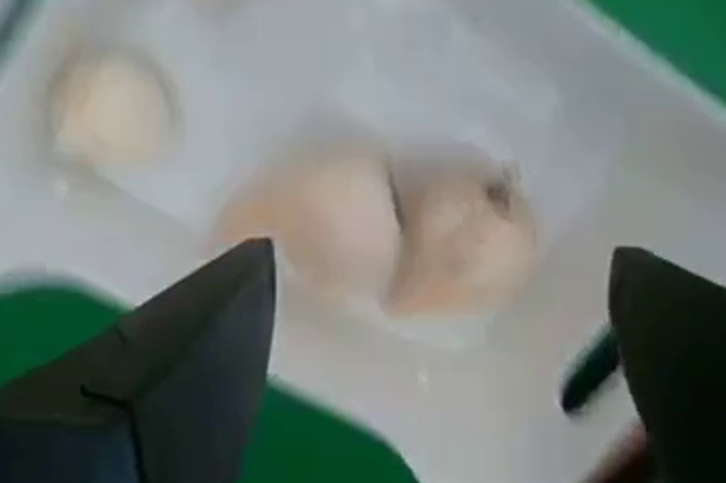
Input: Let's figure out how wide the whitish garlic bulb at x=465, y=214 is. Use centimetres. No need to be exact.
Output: 4
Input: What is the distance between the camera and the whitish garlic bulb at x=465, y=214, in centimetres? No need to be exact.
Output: 22
